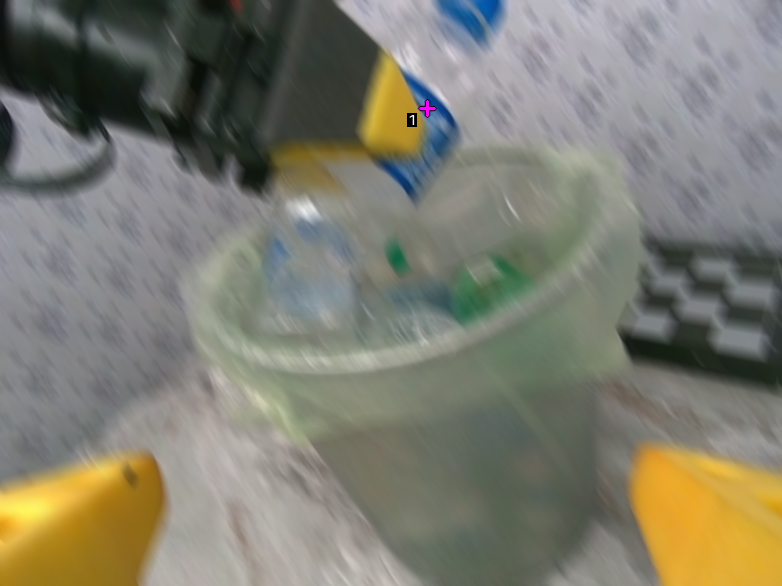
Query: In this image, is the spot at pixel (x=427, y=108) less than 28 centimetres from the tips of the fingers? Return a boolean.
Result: true
